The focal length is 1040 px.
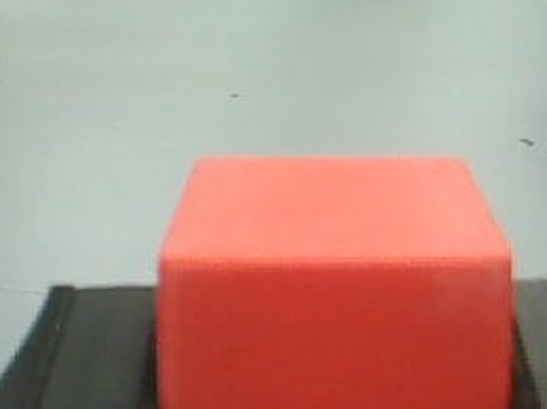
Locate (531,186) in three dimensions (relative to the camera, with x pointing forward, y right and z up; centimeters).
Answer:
(217.4, 54.1, 3.7)

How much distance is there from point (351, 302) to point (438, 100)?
2496 millimetres

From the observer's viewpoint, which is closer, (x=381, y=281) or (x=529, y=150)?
(x=381, y=281)

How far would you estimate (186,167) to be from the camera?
7.452 ft

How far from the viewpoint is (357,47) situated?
2856 millimetres

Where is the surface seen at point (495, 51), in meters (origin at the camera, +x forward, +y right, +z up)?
(2.818, 0.612, 0.419)

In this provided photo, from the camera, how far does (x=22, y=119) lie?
2.476 meters

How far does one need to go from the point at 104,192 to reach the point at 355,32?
107.4cm

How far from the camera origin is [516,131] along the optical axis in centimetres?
239.3

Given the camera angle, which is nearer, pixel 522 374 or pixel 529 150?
pixel 522 374

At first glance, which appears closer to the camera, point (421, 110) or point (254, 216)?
point (254, 216)

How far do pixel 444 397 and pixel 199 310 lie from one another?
0.024 metres

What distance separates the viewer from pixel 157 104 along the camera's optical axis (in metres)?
2.548

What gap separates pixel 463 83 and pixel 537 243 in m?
0.745

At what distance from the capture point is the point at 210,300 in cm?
9.4

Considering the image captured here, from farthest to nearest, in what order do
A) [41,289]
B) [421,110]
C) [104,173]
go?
[421,110] > [104,173] > [41,289]

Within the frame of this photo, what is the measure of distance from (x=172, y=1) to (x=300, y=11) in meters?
0.405

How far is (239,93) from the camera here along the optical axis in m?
2.591

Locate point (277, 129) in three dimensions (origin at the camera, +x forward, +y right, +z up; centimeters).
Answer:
(241.8, 1.1, 17.4)

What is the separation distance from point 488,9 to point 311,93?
820mm

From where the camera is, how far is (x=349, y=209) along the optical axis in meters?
0.100

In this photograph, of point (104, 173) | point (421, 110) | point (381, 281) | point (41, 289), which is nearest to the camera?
point (381, 281)

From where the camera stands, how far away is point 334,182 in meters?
0.107
